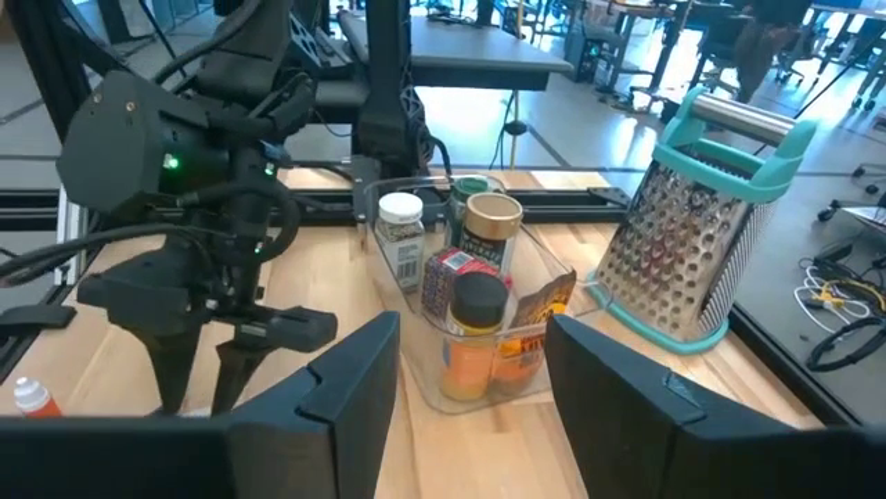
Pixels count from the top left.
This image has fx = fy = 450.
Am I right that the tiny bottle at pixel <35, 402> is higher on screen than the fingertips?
no
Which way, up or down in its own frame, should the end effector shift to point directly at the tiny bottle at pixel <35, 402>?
down
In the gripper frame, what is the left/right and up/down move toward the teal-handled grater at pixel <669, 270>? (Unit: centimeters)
22.8 cm right and 12.7 cm down
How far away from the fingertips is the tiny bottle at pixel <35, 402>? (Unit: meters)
0.391 m
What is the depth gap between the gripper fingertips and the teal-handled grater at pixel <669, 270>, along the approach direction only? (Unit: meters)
0.335 m
